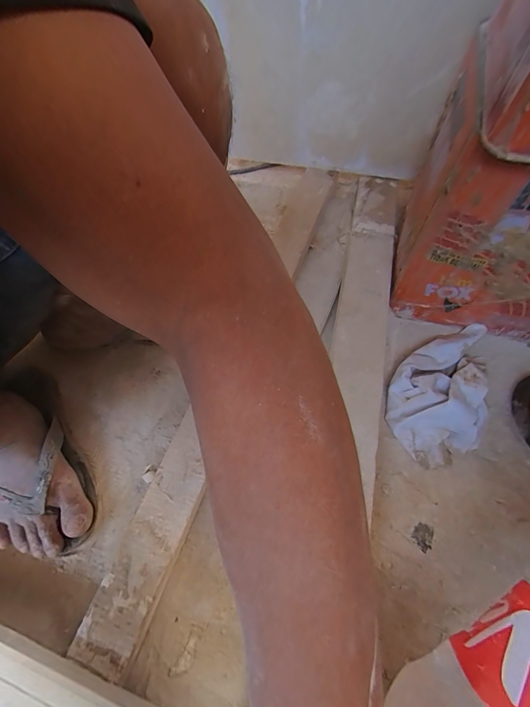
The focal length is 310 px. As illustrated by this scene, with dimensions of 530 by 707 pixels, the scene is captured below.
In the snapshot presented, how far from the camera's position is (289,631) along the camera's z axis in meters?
0.108

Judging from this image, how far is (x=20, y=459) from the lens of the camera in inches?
13.61

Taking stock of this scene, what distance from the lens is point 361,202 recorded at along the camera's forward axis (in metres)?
0.529

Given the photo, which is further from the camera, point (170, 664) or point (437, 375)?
point (437, 375)

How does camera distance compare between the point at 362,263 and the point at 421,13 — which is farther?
the point at 362,263

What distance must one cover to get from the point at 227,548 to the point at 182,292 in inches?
3.89

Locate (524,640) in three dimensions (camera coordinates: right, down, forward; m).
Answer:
(0.152, 0.168, 0.180)

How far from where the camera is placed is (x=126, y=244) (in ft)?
0.309

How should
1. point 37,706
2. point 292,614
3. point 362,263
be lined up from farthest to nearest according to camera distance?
point 362,263 → point 37,706 → point 292,614

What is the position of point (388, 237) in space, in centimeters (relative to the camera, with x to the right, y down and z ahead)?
(19.8, -18.6, 49.2)

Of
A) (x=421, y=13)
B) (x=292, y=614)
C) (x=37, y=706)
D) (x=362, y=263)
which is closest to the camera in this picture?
(x=292, y=614)

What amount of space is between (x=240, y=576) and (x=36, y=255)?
137 mm

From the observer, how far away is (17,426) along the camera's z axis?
358mm

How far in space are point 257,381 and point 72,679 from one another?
35.6 centimetres

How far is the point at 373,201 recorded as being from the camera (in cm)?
53.2

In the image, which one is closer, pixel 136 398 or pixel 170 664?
pixel 170 664

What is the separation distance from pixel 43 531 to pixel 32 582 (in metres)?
0.064

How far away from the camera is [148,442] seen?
40.8cm

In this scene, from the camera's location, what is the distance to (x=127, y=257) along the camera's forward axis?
0.313ft

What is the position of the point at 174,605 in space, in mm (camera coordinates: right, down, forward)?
(-98, 271, 330)

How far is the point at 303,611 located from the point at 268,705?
42 millimetres

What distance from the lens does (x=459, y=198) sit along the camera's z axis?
30.1 centimetres

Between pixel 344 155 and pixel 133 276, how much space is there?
0.565m
